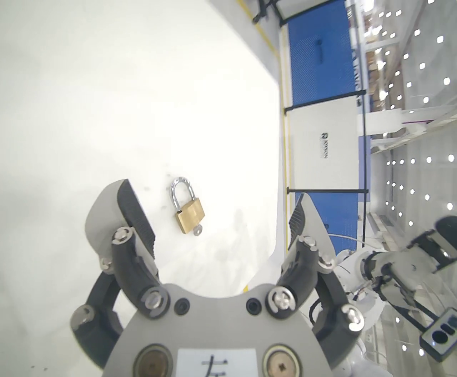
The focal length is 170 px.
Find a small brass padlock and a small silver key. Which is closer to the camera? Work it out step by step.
Small brass padlock: pixel (189, 212), depth ≈ 25.0 cm
Small silver key: pixel (196, 231), depth ≈ 27.9 cm
Compare the depths: 25.0 < 27.9
Closer: small brass padlock
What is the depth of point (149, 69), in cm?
19.7
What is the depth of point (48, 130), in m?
0.128
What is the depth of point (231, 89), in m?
0.344
